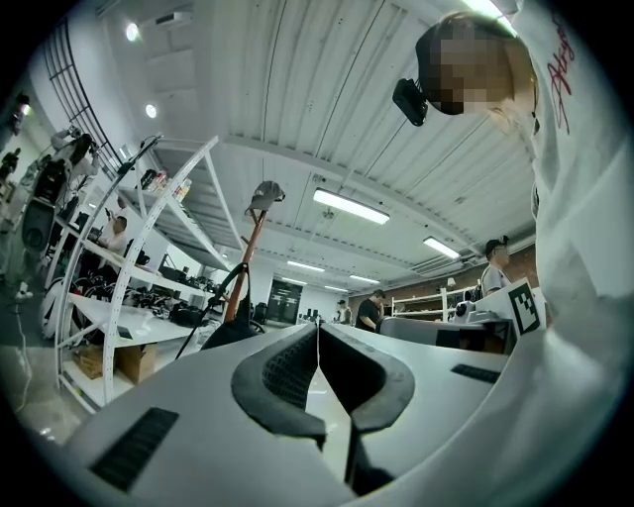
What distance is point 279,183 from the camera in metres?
2.297

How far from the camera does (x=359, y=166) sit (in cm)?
180.7

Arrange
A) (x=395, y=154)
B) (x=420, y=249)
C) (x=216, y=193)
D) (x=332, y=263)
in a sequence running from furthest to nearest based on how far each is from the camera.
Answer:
1. (x=332, y=263)
2. (x=420, y=249)
3. (x=395, y=154)
4. (x=216, y=193)

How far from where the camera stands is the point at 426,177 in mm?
1677

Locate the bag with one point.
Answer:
[230,331]

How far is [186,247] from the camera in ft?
4.394

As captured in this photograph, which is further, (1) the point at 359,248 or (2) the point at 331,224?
(1) the point at 359,248

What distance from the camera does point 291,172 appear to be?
2.065 metres

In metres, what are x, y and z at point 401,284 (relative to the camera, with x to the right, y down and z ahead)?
(2.944, 1.107, 4.714)

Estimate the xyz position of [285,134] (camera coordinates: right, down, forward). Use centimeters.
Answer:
(-37.3, -144.4, 152.1)

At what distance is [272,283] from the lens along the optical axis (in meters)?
5.275

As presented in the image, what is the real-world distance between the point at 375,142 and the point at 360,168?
1.398 ft

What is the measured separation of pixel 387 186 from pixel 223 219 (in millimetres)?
2256

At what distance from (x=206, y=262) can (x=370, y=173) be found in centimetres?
267.4

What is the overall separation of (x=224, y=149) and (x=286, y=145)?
2.781 feet

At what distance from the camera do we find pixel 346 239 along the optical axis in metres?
3.568

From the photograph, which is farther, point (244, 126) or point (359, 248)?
point (359, 248)

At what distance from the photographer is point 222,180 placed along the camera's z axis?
7.630 ft
